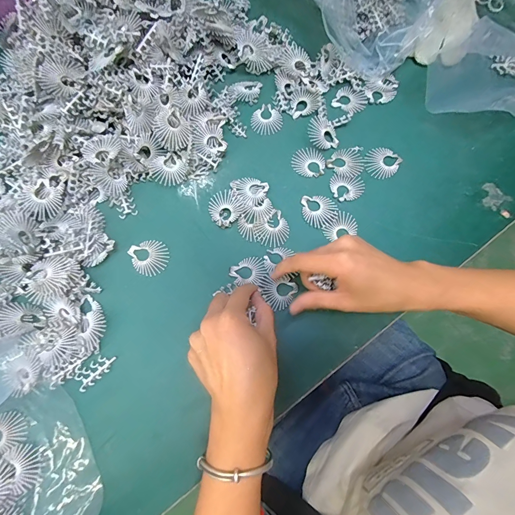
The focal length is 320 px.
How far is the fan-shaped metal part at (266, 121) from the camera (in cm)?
40.9
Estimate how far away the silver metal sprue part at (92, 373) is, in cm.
32.1
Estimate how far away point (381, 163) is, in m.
0.386
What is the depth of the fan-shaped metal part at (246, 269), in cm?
35.0
